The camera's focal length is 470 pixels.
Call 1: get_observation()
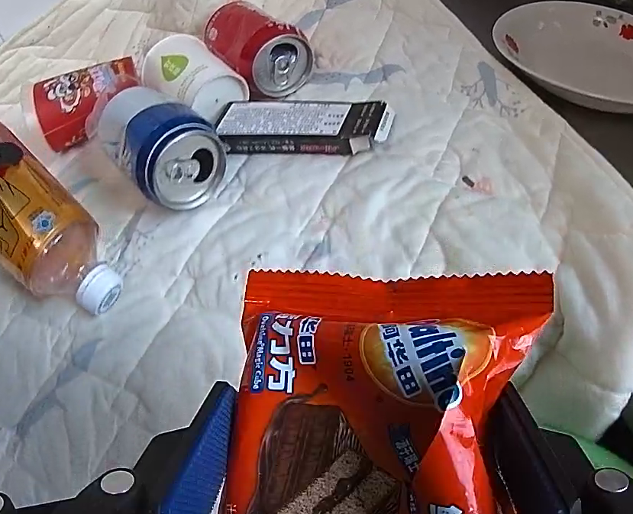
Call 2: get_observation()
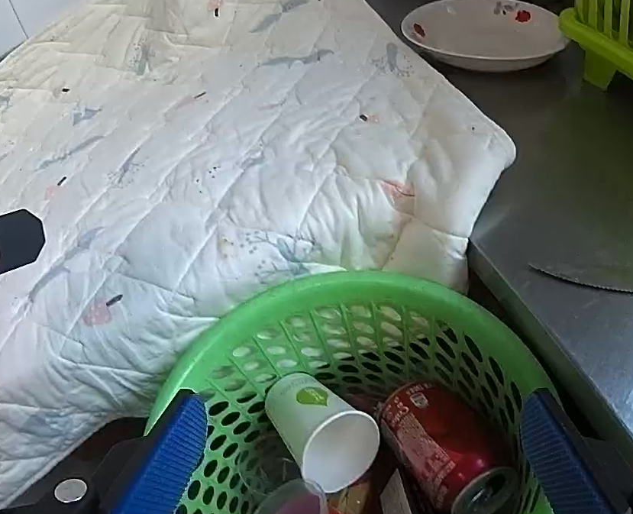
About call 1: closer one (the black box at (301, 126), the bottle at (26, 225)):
The bottle.
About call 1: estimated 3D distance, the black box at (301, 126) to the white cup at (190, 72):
10.5cm.
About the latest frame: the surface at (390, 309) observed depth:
34.7cm.
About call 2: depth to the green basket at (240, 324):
33.6cm.
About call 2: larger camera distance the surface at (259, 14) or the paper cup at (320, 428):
The surface at (259, 14).
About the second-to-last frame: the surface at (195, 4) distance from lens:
41.0cm.
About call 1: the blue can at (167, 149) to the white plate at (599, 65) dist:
35.4cm.
